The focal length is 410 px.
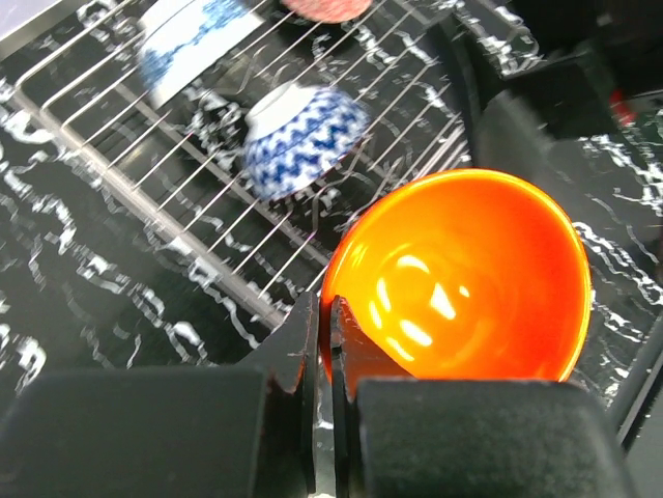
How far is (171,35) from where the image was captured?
29.8cm

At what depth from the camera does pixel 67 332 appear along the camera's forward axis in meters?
0.345

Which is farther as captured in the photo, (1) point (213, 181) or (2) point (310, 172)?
(1) point (213, 181)

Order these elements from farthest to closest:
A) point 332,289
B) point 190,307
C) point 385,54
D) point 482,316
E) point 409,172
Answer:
1. point 385,54
2. point 409,172
3. point 190,307
4. point 482,316
5. point 332,289

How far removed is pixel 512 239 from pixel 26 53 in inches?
19.11

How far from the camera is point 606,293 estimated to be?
1.465 feet

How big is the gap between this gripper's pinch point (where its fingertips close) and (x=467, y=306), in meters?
0.068

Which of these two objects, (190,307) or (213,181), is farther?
(213,181)

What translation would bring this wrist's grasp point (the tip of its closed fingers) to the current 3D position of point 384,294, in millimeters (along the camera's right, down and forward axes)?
(24, -2, 25)

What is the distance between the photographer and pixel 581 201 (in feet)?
1.543

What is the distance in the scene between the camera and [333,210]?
415 mm

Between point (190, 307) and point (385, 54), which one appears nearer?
point (190, 307)

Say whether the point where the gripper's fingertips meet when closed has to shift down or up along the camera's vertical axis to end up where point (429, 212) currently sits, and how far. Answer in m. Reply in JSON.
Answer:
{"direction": "up", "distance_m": 0.036}

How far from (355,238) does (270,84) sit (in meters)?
0.355

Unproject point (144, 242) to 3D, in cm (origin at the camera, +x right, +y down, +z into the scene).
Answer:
(-17.6, -1.0, 37.5)

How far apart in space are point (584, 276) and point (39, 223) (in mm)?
420

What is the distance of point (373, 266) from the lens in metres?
0.169

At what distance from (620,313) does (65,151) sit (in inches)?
23.62

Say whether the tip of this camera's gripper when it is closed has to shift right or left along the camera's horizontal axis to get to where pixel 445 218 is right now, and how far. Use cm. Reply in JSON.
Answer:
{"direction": "right", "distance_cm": 4.8}

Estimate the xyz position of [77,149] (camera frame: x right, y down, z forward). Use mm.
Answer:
(-246, -99, 384)

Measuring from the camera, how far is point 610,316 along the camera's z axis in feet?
1.444

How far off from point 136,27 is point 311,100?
259 mm

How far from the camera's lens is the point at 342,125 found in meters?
0.304

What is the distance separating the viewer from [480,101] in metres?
0.206

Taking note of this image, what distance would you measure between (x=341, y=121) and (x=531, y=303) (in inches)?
7.70

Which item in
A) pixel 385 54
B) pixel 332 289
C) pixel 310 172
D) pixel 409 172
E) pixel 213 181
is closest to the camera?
pixel 332 289

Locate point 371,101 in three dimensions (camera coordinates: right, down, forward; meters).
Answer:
(0.043, -0.171, 0.455)
